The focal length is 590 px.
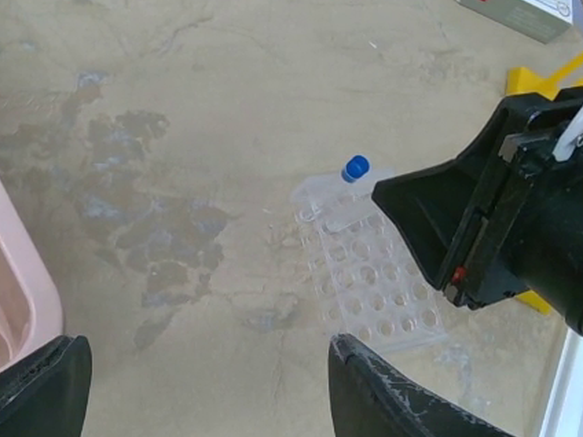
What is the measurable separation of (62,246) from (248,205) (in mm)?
135

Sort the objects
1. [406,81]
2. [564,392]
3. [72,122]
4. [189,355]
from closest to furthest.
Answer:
1. [189,355]
2. [72,122]
3. [564,392]
4. [406,81]

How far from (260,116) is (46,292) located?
0.284m

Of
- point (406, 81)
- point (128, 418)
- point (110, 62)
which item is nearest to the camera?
point (128, 418)

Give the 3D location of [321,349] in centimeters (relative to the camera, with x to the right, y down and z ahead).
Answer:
(2.0, 9.2, 41.3)

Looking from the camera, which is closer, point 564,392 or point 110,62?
point 110,62

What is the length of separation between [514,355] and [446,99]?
23.4cm

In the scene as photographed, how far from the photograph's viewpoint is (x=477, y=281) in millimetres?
269

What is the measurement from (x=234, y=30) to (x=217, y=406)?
0.978 feet

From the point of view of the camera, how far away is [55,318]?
21.1 cm

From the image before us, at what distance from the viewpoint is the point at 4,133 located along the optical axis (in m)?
0.378

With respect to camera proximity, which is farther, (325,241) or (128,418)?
(325,241)

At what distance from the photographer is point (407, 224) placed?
0.329 meters

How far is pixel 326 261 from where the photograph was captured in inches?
17.39

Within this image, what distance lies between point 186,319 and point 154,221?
0.070 m

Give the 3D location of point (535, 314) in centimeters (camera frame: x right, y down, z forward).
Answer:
(20.2, 8.0, 50.7)

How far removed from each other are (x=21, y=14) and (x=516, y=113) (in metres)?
0.347

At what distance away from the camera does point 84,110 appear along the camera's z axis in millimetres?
407

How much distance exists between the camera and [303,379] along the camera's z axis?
400mm

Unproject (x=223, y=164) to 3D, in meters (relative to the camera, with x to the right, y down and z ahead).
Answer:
(-0.051, -0.040, 0.437)

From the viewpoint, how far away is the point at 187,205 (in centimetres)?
41.3

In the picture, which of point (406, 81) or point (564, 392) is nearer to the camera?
point (564, 392)

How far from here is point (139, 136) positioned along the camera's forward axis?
1.369ft
